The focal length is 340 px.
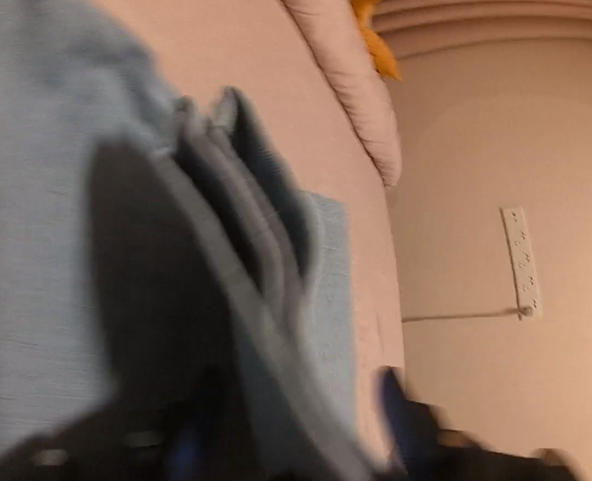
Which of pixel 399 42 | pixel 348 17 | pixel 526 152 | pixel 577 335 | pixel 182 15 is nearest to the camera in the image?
pixel 182 15

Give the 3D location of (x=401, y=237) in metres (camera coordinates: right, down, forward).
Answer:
(0.389, -0.016, 1.211)

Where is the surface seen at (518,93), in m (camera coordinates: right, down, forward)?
(0.922, -0.667, 1.109)

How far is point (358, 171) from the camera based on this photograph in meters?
0.621

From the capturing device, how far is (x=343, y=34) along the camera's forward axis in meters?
0.469

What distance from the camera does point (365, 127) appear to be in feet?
2.143

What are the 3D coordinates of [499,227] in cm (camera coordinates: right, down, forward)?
(72.9, -7.0, 105.9)

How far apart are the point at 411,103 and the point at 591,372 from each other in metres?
1.285

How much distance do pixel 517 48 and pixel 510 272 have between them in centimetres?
107.5

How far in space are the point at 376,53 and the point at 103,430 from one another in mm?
833

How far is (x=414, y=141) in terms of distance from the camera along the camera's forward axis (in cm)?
127.9

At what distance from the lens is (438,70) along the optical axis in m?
1.296

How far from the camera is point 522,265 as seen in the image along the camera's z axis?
993mm

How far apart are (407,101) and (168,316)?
1.455m

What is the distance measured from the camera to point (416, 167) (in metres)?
1.250

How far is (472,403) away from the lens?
947 millimetres

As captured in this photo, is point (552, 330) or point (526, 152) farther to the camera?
point (526, 152)

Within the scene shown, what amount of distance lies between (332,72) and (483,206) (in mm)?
875

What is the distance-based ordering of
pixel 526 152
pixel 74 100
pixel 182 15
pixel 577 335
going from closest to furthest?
pixel 74 100 → pixel 182 15 → pixel 577 335 → pixel 526 152

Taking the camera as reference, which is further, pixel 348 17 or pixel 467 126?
pixel 467 126

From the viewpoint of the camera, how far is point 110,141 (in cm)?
13.4

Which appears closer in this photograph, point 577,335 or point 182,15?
point 182,15

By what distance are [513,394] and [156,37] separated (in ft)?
4.163
